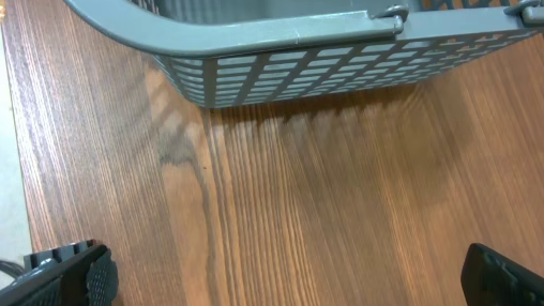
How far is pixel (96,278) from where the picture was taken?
Maybe 90 millimeters.
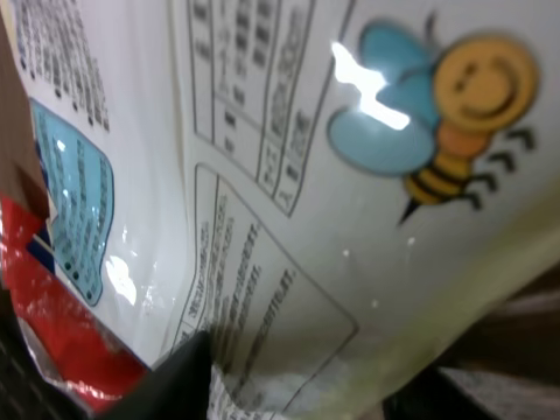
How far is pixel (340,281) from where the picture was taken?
Maybe 70 millimeters.
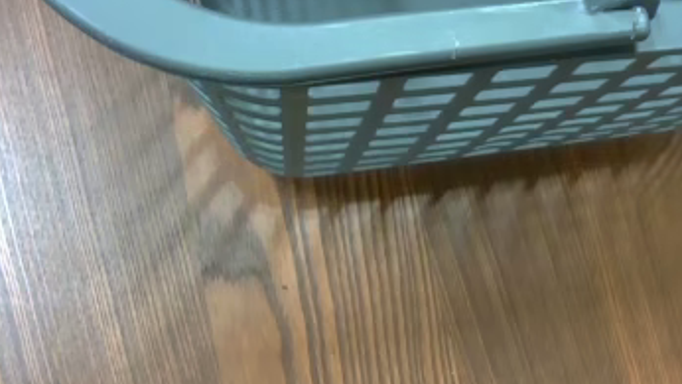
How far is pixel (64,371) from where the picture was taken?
Maybe 411 millimeters.
